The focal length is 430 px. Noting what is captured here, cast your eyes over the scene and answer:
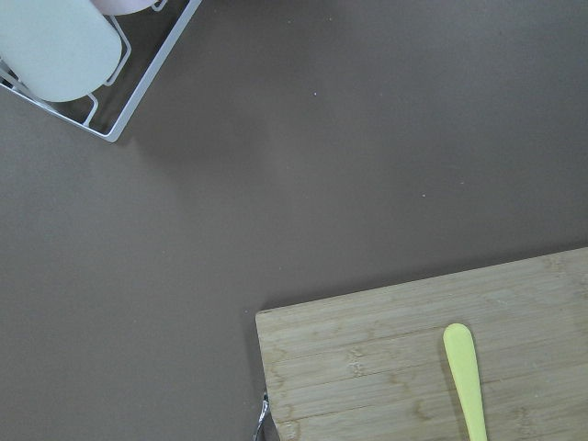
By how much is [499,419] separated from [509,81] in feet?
0.94

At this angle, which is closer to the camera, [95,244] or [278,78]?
[95,244]

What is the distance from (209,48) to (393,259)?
0.844ft

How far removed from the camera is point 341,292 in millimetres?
357

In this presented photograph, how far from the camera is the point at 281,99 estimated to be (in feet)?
1.28

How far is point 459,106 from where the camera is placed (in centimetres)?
38.5

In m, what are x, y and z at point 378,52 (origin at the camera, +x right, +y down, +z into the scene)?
(0.077, -0.158, 0.396)

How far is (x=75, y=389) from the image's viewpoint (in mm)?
347

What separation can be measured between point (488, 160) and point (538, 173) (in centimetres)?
4.5

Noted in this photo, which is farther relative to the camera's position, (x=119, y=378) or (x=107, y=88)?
(x=107, y=88)

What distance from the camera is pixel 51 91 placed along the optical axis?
0.29 m

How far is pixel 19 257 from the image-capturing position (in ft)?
1.21

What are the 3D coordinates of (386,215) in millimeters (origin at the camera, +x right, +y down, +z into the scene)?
(79, -7, 368)

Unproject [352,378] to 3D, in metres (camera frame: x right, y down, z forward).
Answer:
(0.044, 0.119, 0.328)

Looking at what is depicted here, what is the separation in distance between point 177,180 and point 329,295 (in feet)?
0.54

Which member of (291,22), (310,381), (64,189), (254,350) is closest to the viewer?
(310,381)

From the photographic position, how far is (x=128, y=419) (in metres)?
0.34

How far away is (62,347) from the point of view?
1.159 ft

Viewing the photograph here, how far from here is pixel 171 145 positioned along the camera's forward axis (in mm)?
384

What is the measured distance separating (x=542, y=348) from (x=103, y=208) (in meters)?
0.38

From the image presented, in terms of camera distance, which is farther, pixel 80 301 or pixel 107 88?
pixel 107 88

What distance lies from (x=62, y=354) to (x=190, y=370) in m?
0.11

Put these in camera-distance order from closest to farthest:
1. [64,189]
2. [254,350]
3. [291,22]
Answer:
1. [254,350]
2. [64,189]
3. [291,22]
